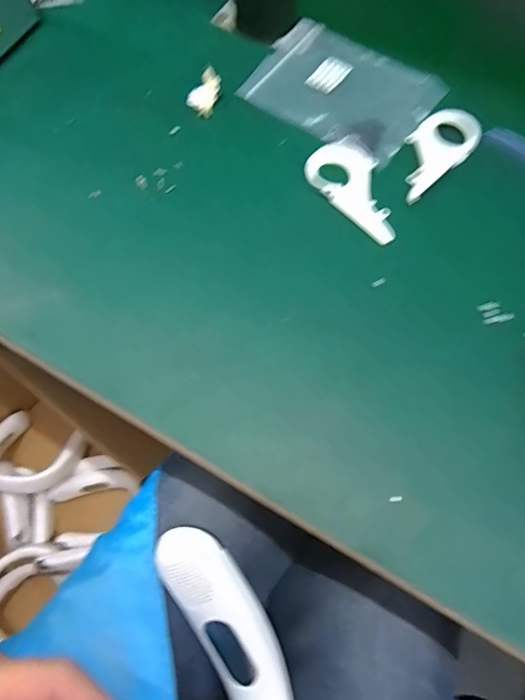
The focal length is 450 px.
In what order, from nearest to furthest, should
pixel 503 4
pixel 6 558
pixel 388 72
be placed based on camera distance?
pixel 388 72
pixel 503 4
pixel 6 558

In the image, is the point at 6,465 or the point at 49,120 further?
the point at 6,465

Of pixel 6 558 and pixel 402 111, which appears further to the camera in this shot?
pixel 6 558

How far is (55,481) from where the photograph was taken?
96.0 cm

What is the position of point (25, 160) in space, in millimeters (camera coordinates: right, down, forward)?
(-203, -162, 384)

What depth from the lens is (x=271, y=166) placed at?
1.184 feet

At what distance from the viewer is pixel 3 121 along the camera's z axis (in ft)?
1.295

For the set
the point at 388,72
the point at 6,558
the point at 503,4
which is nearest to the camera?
the point at 388,72

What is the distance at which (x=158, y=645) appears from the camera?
0.341m

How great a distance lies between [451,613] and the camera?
0.251 m

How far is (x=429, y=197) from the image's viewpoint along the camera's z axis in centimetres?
33.8

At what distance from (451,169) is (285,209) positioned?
0.132 meters

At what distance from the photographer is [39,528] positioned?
956 millimetres

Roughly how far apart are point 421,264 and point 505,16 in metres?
0.425

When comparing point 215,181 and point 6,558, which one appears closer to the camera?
point 215,181

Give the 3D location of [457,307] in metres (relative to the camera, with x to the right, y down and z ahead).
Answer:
(0.144, -0.031, 0.330)

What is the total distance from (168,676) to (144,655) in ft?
0.075

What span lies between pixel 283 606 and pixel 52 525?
0.802m

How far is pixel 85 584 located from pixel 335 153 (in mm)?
400

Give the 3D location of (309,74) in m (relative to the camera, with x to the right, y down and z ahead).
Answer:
(0.042, -0.244, 0.396)

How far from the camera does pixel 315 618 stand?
37.0 cm

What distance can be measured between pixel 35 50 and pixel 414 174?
37.8cm

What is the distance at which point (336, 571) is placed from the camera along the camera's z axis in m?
0.358
